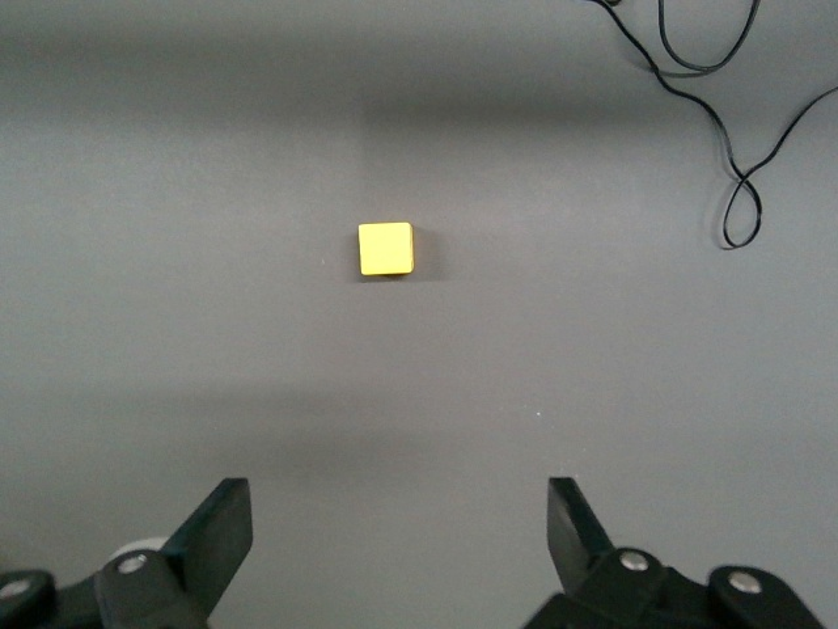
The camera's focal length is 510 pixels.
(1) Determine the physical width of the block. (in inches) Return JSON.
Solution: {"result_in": 2.0}
